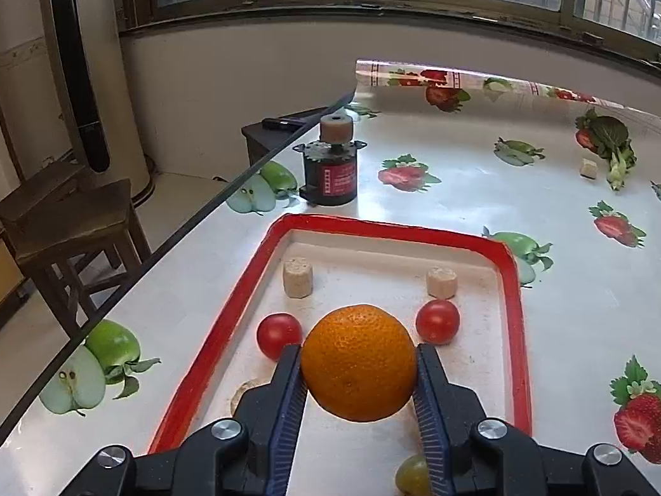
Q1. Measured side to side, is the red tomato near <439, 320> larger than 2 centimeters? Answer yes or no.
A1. Yes

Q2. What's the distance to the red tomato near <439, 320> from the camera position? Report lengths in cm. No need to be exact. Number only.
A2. 26

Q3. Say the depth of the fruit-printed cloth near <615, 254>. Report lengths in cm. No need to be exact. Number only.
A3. 35

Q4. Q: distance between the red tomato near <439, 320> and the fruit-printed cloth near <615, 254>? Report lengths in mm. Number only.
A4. 244

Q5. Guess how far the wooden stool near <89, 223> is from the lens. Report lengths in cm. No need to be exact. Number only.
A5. 88

